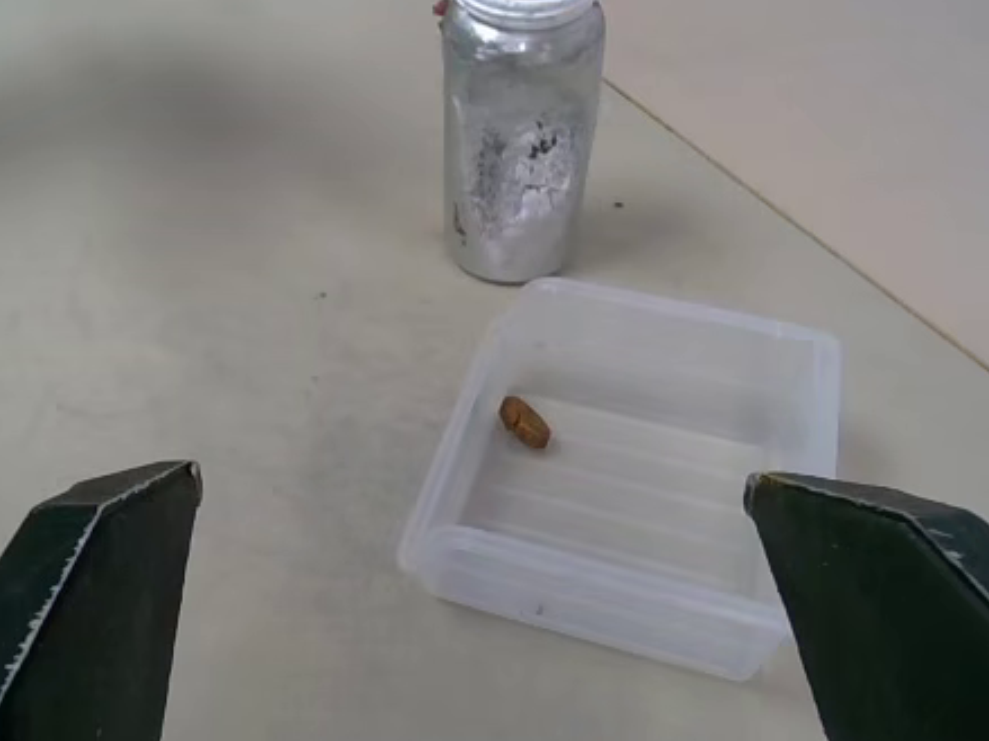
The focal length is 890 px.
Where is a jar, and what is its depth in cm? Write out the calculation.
Location: (523, 28)
Opposite edges: (444, 112), (595, 112)
Size in pixels = 595 - 444 = 151 px
Physical size: about 5.2 cm
Depth = focal length * physical size / size in pixels = 890 * 5.2 / 151 = 30.6 cm
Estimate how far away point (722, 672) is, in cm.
22.9
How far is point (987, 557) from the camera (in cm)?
7.0
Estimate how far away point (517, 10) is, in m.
0.28
